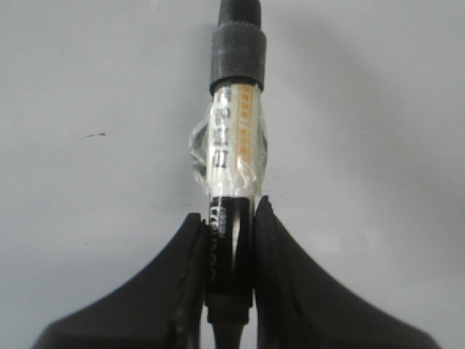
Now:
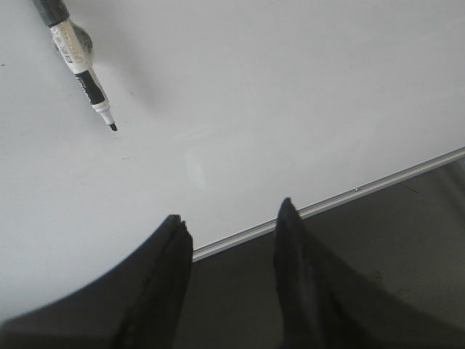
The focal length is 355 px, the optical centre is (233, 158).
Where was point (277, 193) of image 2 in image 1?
out of view
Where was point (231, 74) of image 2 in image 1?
[444, 243]
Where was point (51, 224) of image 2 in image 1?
out of view
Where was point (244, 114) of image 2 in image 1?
[434, 305]
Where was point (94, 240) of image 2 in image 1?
out of view
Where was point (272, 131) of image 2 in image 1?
out of view
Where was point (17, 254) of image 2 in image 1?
out of view
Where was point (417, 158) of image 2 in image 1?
out of view
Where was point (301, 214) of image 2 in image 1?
out of view
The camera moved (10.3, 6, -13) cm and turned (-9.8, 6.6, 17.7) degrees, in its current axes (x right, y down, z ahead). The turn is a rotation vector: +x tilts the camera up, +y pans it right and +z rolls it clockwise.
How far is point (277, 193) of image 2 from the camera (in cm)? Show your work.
In image 1: out of view, so can't triangulate
Estimated depth ~ 44.7 cm
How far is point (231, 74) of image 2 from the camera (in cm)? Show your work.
In image 1: (444, 243)
Lens distortion: small
With the camera's turn undone = (444, 243) rotated by (9.8, -6.6, -17.7) degrees = (396, 122)
Shift in x = 396 - 231 = 165 px
Pixels from centre = 396 - 233 = 163 px
Depth = (focal length * move right - pixels from centre * move ahead) / shift = (355 * 10.3 - 163 * (-13)) / 165 = (3656.5 - (-2119)) / 165 = 5775.5 / 165 = 35.0 cm
